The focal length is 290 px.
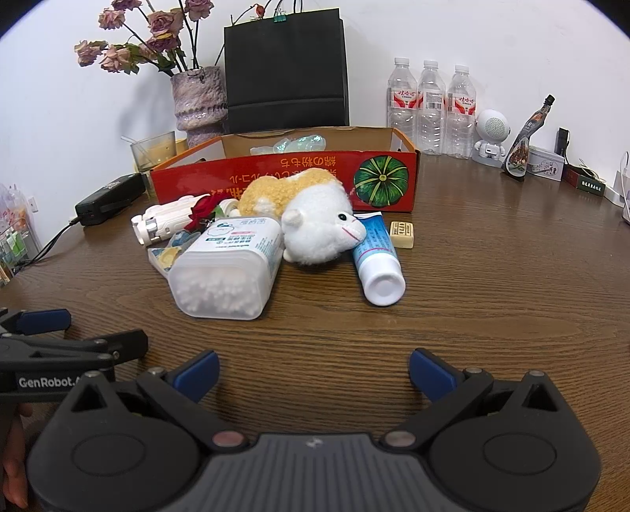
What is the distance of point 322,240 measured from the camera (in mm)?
205

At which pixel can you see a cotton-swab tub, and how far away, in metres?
(227, 267), 0.176 metres

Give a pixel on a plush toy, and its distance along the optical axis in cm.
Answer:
[315,219], 20.5 cm

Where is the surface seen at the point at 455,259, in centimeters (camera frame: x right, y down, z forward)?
(12.2, -2.1, 23.8)

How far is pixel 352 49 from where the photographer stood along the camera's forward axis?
501mm

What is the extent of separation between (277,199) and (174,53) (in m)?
0.545

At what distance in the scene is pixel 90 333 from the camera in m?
0.186

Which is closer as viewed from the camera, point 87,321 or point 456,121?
point 87,321

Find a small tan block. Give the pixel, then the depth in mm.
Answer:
(402, 234), 252 mm

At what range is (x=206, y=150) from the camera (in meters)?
0.447

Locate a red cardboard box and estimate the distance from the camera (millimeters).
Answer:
(289, 163), 296 millimeters

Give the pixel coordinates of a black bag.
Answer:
(284, 70)

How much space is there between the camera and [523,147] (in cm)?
42.3

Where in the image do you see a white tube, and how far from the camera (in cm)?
[377, 259], 19.3 cm

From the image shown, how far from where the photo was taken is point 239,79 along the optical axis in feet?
1.614

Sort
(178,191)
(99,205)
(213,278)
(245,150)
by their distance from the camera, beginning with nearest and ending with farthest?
(213,278), (178,191), (99,205), (245,150)

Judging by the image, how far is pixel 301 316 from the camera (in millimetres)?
194

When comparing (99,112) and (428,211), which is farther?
(99,112)

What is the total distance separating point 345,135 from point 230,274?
40.1 cm

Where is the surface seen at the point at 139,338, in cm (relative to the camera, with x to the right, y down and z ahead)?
(-11.2, 3.5, 15.9)

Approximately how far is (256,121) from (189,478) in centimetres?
64.0

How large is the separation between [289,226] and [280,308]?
5.9 cm

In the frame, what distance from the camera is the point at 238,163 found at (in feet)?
0.986
